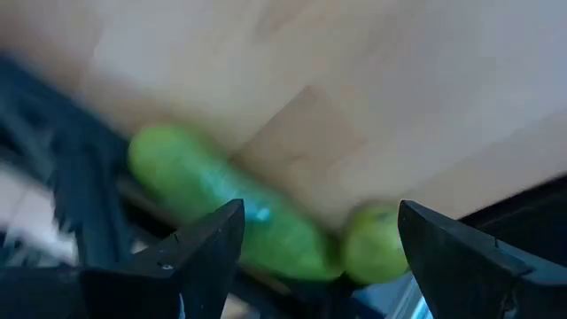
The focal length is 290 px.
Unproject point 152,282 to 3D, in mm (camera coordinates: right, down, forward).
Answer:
(-24, 22, 52)

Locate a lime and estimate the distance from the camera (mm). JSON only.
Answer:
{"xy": [374, 244], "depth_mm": 178}

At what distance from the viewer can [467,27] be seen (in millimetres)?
125

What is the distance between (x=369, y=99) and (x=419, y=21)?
0.042 meters

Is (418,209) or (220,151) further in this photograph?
(220,151)

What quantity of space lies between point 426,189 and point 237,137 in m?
0.123

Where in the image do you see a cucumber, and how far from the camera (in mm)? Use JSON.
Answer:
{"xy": [202, 188], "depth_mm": 165}

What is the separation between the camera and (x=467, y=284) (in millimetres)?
69

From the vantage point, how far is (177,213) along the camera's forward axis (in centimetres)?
17.3

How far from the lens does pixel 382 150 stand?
0.169m

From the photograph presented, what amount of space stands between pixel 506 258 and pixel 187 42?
0.158 metres

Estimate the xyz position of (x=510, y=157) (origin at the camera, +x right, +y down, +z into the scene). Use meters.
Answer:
(0.126, -0.003, 0.160)

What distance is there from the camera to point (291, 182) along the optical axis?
7.61 inches

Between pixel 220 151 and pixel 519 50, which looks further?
pixel 220 151

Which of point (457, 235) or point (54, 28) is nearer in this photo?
point (457, 235)

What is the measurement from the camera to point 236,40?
146 millimetres

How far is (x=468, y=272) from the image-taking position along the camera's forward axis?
0.225 ft

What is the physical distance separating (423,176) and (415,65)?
2.79 inches

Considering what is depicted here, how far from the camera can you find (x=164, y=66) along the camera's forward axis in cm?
16.1
